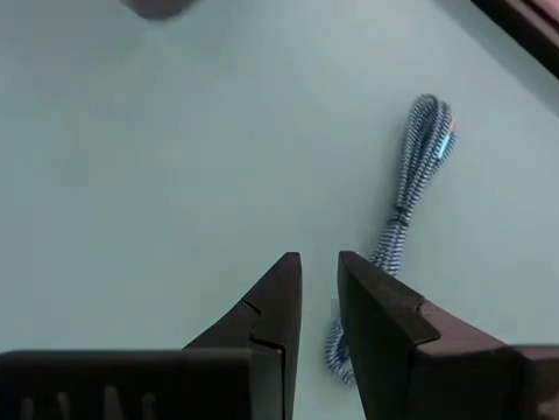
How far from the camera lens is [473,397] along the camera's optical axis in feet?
0.142

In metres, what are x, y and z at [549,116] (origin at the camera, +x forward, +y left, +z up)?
(0.231, -0.169, 0.059)

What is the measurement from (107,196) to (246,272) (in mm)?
95

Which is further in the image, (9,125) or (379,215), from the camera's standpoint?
(9,125)

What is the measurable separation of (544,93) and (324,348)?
0.209m

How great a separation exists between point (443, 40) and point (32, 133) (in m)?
0.271

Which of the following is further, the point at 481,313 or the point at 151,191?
the point at 151,191

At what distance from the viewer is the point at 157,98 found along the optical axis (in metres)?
0.244

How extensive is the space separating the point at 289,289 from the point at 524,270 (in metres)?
0.186

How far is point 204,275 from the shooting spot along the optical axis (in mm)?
217

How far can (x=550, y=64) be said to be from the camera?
0.236 m

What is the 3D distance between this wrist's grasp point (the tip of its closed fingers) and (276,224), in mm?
115

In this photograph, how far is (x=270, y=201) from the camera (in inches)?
8.90

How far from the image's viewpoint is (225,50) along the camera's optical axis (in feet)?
0.823

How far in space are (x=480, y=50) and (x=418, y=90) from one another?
5.2cm

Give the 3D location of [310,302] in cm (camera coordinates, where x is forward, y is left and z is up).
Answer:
(21.1, -1.7, -5.1)

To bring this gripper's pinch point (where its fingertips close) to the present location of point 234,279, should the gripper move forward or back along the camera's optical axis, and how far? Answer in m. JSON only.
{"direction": "forward", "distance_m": 0.107}

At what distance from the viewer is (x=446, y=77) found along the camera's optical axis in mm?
241

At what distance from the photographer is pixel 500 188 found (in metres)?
0.221

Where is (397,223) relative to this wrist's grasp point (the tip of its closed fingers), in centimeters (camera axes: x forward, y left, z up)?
(10.9, -5.5, 1.0)

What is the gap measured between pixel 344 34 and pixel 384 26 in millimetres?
28

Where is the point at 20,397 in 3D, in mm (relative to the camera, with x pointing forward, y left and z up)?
(36, 24, -18)

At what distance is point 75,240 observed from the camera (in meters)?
0.224

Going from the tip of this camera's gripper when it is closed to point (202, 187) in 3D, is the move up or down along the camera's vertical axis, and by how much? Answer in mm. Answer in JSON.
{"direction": "up", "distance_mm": 32}

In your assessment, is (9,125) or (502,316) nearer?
(502,316)
